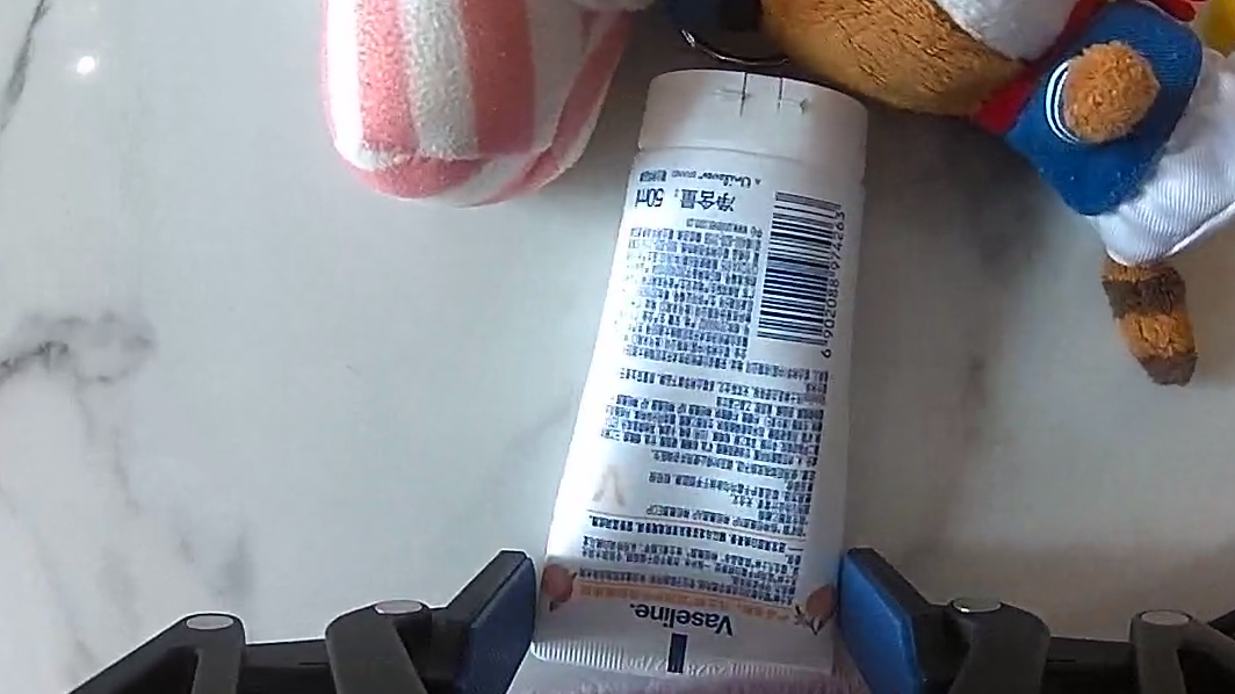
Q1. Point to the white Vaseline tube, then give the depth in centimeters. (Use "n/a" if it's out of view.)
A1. (724,331), 13.3 centimeters

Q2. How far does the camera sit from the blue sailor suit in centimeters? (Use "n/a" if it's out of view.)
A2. 12.5

